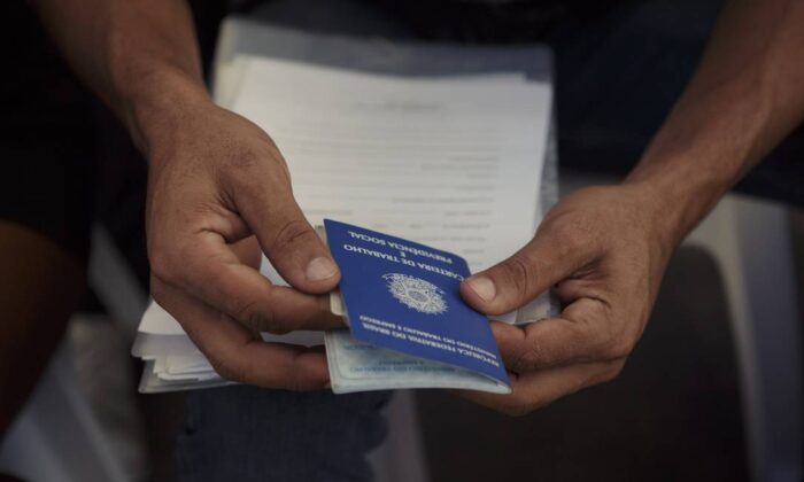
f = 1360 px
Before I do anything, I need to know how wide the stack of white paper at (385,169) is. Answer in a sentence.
The stack of white paper at (385,169) measures 8.0 inches across.
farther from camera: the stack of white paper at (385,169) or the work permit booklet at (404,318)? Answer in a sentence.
Depth comparison of the stack of white paper at (385,169) and the work permit booklet at (404,318): the farther is the stack of white paper.
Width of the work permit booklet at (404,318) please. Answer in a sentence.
The work permit booklet at (404,318) is roughly 3.7 inches across.
